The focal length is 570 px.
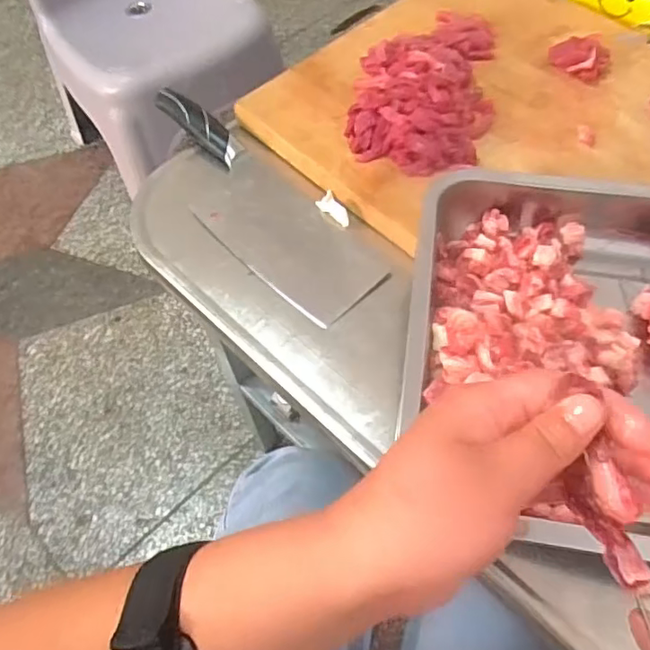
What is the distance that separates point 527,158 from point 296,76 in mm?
235

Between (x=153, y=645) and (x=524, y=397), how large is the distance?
160 mm

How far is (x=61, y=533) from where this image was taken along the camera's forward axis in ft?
2.777

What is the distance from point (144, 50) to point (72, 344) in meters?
0.567

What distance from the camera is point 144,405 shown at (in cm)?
94.4

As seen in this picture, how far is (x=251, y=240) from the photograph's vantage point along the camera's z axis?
482mm

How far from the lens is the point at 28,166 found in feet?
4.049

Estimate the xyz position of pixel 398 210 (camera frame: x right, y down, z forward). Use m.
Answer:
(0.059, -0.093, 0.467)

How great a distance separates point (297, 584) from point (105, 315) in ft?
3.013

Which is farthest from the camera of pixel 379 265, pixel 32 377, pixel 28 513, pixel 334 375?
pixel 32 377

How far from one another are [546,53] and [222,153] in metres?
0.325

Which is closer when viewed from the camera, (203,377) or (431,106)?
(431,106)

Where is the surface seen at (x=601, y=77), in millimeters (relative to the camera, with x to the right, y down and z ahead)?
(255, -229, 533)

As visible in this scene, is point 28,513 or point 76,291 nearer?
point 28,513

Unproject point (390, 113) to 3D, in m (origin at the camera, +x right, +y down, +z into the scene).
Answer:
(0.055, -0.179, 0.484)

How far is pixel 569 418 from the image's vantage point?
0.668 ft

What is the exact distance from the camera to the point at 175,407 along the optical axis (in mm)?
943

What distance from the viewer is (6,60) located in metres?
1.425

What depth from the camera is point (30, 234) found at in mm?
1134

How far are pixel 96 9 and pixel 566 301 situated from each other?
101.0 centimetres

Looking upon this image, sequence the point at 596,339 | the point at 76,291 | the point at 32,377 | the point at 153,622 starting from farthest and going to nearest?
the point at 76,291 > the point at 32,377 > the point at 596,339 > the point at 153,622

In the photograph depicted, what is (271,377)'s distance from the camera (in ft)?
1.401

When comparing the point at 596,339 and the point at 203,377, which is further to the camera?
the point at 203,377
